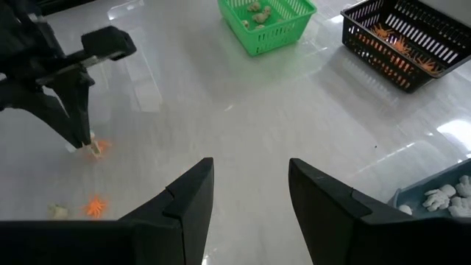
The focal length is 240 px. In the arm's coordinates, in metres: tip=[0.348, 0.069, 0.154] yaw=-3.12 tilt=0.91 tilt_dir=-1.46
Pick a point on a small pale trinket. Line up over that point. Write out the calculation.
Small pale trinket: pixel (93, 150)
Going straight down, the gripper lands at: (260, 232)
Offset right in the picture: about -0.210 m
Offset up in the picture: about 0.099 m
Picture right, in the arm's axes = (cos(yaw), sin(yaw)) = (cos(-3.12), sin(-3.12)) = (-1.000, -0.022)
Picture up, in the arm's axes = (-sin(yaw), cos(yaw)) = (0.022, -1.000)
Move = offset right * picture right + offset up * picture up = -0.210 * (-1.000, -0.022) + 0.099 * (0.022, -1.000) = (0.212, -0.094) m
Target = tip + move = (0.348, 0.069) + (0.212, -0.094) = (0.560, -0.025) m
Distance to move = sqrt(0.212^2 + (-0.094)^2) = 0.232 m
Lined up to begin with (within 0.02 m)? 0.232 >= 0.02, so no
